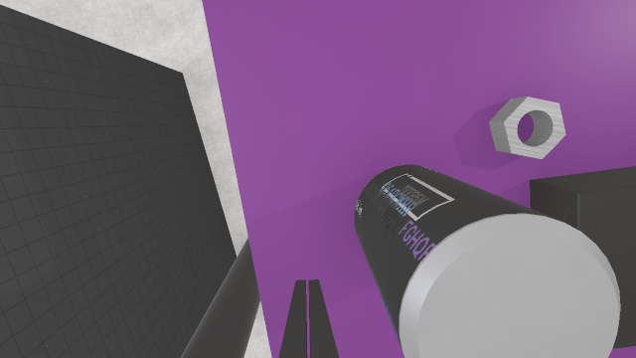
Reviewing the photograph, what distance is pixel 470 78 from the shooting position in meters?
0.20

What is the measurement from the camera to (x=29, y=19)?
435 mm

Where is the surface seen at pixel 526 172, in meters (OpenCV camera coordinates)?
(0.131, -0.004, 0.215)

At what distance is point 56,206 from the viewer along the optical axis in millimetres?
407

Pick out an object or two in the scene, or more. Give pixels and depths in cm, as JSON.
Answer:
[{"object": "can", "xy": [482, 271], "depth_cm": 9.5}, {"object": "nut", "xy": [542, 131], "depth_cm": 20.2}]

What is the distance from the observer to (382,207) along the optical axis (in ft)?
0.52

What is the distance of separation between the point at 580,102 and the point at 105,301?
0.54 meters

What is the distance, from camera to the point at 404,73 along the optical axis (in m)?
0.20

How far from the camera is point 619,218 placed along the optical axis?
178mm

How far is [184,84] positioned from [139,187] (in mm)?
446

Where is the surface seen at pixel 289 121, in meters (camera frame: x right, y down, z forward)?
(-0.017, -0.035, 0.208)

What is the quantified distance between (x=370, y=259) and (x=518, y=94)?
0.14 meters

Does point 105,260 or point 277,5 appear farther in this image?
point 105,260

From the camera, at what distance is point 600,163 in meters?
0.21

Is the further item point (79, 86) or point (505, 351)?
point (79, 86)

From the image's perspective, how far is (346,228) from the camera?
219mm

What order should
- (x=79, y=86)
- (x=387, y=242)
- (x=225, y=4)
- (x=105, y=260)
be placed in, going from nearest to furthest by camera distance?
(x=387, y=242) < (x=225, y=4) < (x=105, y=260) < (x=79, y=86)

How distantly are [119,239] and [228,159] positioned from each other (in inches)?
19.85
